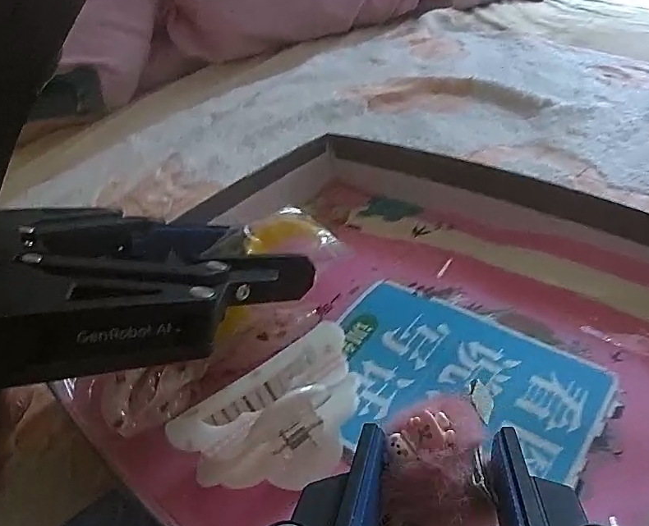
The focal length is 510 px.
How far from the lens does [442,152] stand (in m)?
0.363

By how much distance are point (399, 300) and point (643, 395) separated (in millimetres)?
117

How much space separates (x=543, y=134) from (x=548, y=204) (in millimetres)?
153

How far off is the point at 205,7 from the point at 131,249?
0.556 m

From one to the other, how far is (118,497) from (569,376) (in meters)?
0.175

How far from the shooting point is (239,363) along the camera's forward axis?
0.619ft

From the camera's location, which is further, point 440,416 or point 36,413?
point 36,413

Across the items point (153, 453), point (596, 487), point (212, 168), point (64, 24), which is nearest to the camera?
point (64, 24)

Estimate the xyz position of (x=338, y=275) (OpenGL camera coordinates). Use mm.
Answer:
(7, -6, -258)

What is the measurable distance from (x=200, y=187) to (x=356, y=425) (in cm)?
25.5

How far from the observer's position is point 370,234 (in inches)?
11.26

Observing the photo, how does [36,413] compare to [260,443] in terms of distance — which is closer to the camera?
[260,443]

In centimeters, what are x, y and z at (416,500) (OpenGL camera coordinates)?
(1.9, -5.2, -10.0)

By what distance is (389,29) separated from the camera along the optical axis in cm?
72.3

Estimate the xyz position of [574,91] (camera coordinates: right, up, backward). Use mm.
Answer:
(237, 178, -436)

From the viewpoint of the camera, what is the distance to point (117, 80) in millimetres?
612

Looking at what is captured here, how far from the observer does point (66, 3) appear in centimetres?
10.4

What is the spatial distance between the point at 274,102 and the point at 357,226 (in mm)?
249

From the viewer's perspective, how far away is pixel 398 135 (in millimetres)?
398

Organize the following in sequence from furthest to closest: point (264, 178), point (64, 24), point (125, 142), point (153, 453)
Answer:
1. point (125, 142)
2. point (264, 178)
3. point (153, 453)
4. point (64, 24)

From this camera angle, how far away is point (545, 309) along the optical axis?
0.213 m

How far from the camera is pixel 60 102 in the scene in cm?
61.5
